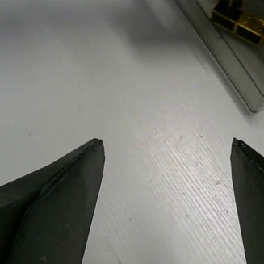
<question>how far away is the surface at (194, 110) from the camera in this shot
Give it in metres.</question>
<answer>about 0.372 m</answer>
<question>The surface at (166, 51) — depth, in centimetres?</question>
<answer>about 40.3 cm</answer>
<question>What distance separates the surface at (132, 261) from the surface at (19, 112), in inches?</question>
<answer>about 8.3 in</answer>
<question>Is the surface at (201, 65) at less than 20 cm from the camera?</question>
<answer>no</answer>
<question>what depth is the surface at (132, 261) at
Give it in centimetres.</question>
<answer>about 32.6 cm</answer>
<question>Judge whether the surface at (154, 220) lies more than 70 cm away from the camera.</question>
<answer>no</answer>
